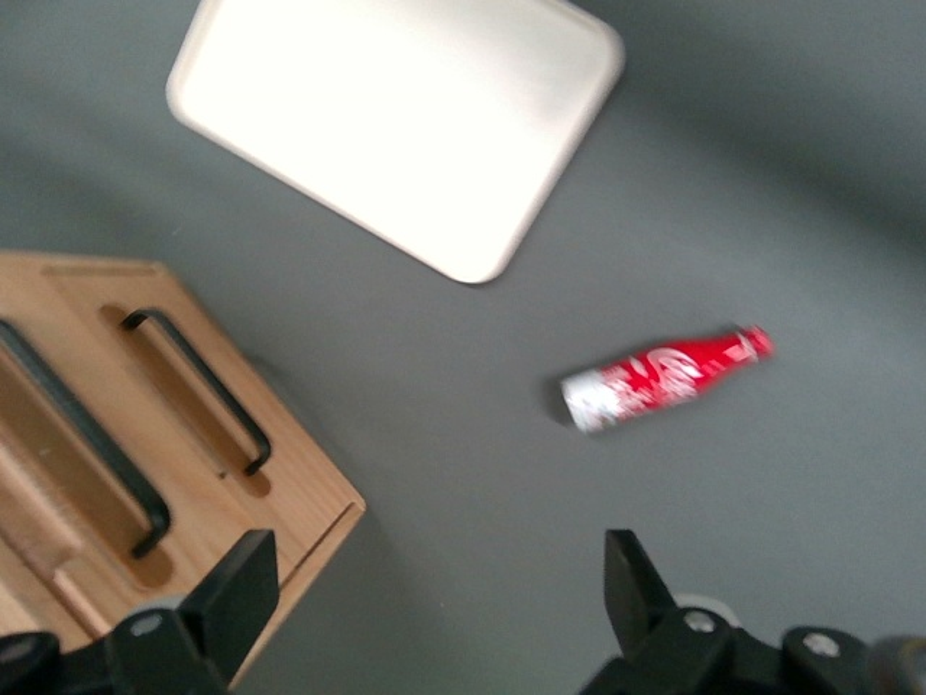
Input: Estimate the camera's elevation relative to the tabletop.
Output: The lens's height over the tabletop is 562 mm.
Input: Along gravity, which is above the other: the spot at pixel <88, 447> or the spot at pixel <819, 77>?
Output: The one that's higher is the spot at pixel <88, 447>.
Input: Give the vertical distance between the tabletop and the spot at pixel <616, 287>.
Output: Measured up from the tabletop, the spot at pixel <616, 287> is at 0 mm.
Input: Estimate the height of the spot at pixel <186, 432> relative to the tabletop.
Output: Measured up from the tabletop, the spot at pixel <186, 432> is at 167 mm.
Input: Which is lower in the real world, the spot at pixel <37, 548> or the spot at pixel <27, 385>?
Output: The one that's lower is the spot at pixel <27, 385>.
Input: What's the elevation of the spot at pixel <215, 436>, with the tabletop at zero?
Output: The spot at pixel <215, 436> is 141 mm above the tabletop.
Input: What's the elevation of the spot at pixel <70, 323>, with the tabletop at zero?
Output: Measured up from the tabletop, the spot at pixel <70, 323> is at 189 mm.
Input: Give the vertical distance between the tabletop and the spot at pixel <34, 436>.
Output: Relative to the tabletop, the height of the spot at pixel <34, 436> is 275 mm.
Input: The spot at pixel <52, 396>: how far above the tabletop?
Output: The spot at pixel <52, 396> is 259 mm above the tabletop.
